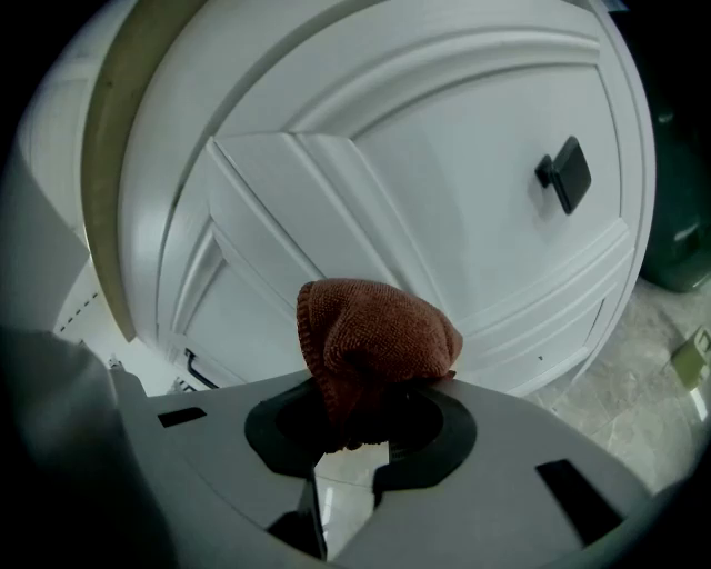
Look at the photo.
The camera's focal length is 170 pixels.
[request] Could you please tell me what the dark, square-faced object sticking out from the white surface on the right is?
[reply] A cabinet knob
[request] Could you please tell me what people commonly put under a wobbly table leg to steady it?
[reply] A folded piece of paper or card
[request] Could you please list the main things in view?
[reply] A cloth, gripper, white cabinet doors, handles and floor
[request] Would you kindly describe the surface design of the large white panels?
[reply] Raised, moulded borders around flat panels
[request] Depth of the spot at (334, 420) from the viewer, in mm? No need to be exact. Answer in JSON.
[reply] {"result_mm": 74}
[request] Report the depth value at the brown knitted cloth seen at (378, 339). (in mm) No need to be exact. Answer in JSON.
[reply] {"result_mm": 79}
